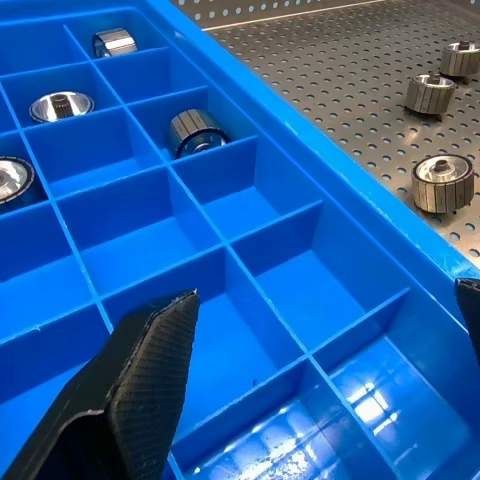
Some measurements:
The horizontal direction the metal roller must move in the image to reach the blue tray at (x=331, y=389) is left.
With the blue tray at (x=331, y=389) as reference, camera depth of the metal roller: farther.
Vertical direction in the photo, the blue tray at (x=331, y=389) to the metal roller: up.
